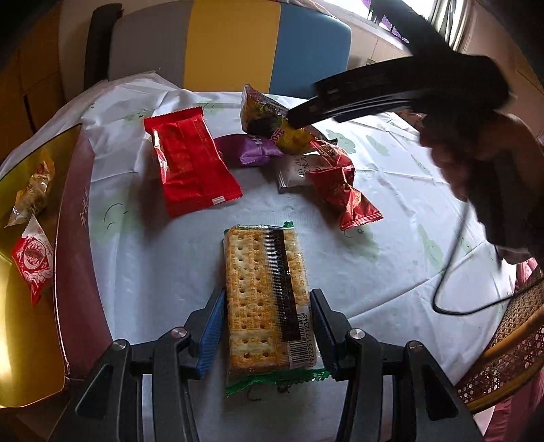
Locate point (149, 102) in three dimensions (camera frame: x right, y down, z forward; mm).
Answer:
(-210, -243, 272)

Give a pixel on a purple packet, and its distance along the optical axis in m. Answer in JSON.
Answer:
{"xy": [252, 150], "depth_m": 0.172}

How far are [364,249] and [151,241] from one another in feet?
0.57

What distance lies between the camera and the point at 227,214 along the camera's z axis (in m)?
0.16

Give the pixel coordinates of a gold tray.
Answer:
(34,326)

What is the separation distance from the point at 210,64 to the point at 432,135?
34.95 inches

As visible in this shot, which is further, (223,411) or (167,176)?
(167,176)

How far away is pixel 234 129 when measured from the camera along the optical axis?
244mm

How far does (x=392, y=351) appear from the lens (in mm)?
65

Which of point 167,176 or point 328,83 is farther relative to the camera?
point 167,176

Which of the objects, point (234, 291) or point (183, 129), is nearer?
point (234, 291)

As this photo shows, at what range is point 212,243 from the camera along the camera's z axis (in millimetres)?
144

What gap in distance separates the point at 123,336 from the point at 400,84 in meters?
0.21

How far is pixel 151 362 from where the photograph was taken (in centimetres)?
6.1

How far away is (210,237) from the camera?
0.480 feet

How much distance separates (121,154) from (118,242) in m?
0.12

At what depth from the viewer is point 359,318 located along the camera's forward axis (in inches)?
5.13

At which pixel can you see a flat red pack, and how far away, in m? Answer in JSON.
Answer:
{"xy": [190, 163], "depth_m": 0.155}

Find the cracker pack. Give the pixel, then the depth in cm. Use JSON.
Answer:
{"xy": [268, 306], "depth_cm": 10.6}

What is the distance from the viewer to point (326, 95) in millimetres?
95

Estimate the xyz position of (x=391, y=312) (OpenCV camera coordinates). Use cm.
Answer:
(9.8, 5.9, 13.7)
